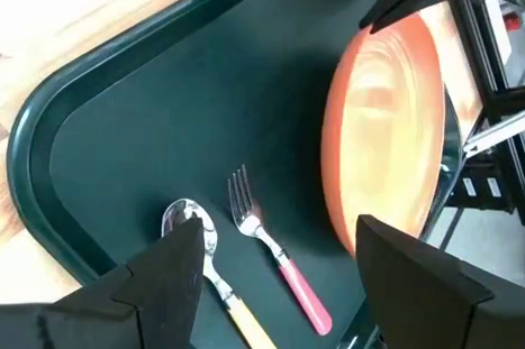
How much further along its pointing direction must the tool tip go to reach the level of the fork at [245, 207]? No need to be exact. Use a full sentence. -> The fork at [245, 207] lies ahead of the gripper tips, along the gripper axis, by 17cm.
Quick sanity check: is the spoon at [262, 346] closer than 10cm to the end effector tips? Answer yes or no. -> No.
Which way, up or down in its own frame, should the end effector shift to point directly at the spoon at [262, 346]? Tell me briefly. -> Move down.
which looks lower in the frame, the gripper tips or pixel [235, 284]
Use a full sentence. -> In the frame, pixel [235, 284] appears lower than the gripper tips.
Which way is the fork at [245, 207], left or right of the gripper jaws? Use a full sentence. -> Relative to the gripper, the fork at [245, 207] is on the left.
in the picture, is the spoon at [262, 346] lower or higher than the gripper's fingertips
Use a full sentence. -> In the picture, the spoon at [262, 346] appears lower than the gripper's fingertips.
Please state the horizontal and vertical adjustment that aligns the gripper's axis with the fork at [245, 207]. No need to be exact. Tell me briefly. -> It's 1cm left and 7cm down.
